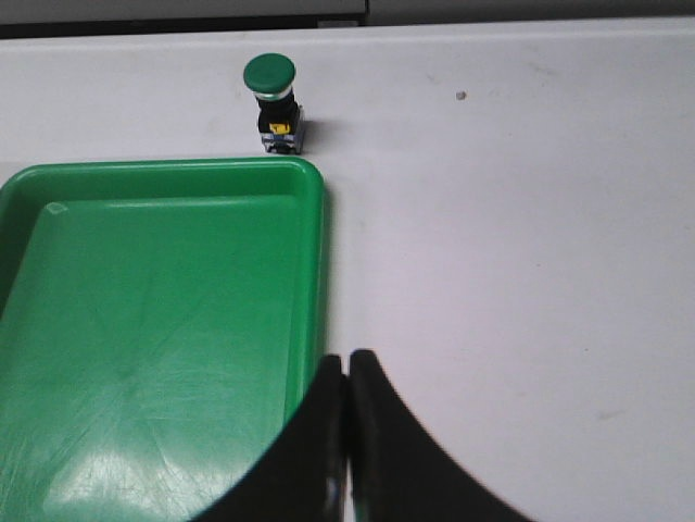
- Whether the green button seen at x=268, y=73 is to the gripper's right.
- Nope
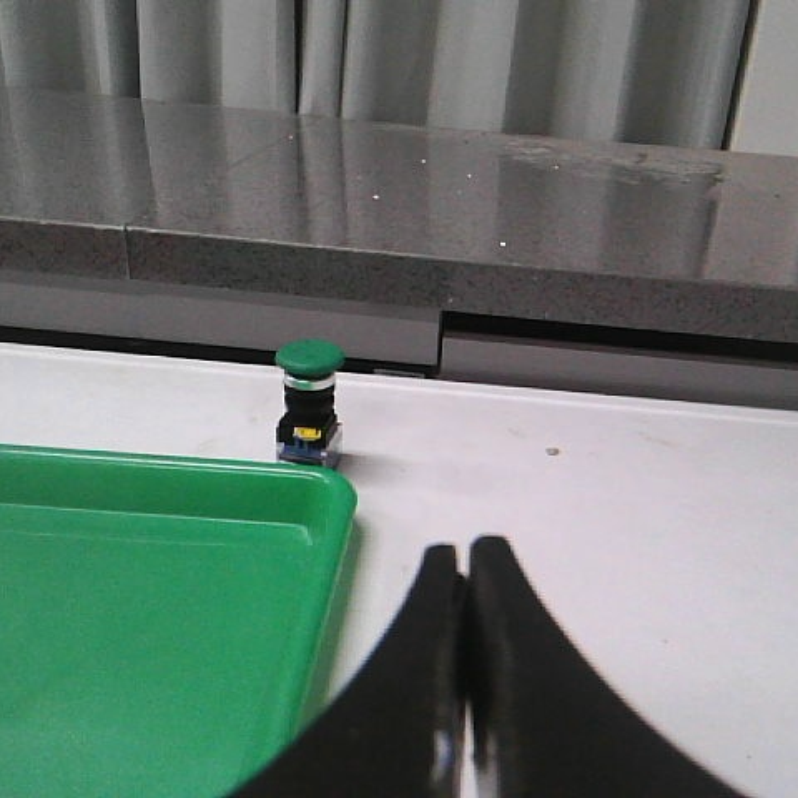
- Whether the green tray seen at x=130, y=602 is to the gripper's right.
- Nope
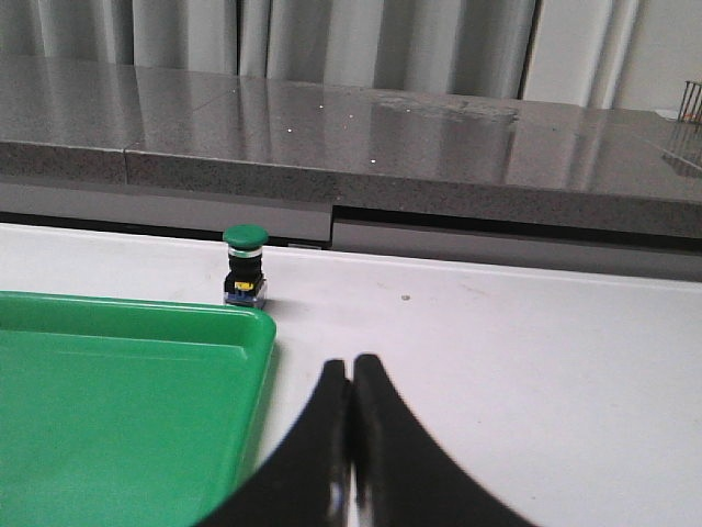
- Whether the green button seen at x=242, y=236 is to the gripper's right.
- Nope
